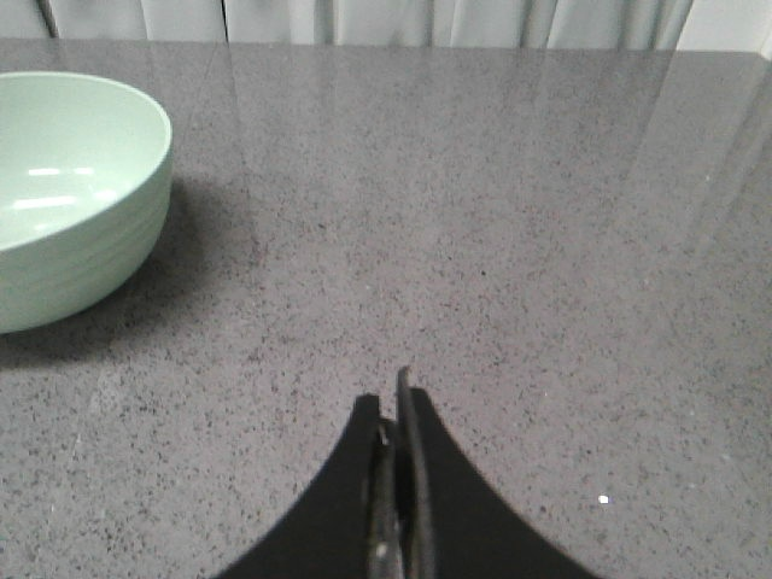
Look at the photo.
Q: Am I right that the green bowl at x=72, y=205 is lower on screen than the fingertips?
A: no
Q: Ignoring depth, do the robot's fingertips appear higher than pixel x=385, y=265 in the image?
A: no
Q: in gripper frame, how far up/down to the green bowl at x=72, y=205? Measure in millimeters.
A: down: 30 millimeters
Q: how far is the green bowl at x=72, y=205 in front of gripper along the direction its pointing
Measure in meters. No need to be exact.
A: 0.31 meters
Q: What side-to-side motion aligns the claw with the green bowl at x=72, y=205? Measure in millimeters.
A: left: 222 millimeters
